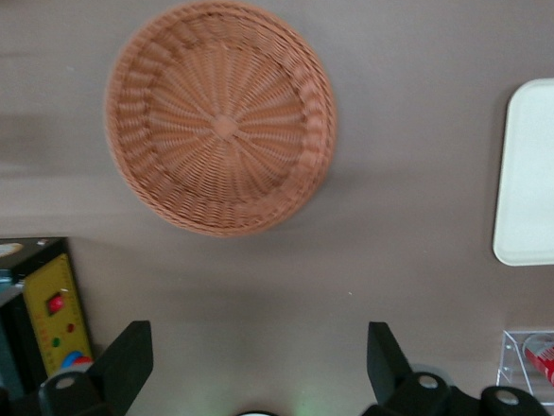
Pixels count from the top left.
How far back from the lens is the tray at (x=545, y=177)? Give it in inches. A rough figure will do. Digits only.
20
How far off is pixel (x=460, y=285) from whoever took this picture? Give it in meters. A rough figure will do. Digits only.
0.56
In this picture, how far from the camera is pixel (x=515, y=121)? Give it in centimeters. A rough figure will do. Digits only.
48
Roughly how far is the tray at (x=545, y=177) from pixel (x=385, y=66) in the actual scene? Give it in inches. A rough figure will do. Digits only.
11
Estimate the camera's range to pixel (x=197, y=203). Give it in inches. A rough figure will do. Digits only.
21
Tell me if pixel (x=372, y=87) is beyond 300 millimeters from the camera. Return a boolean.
true
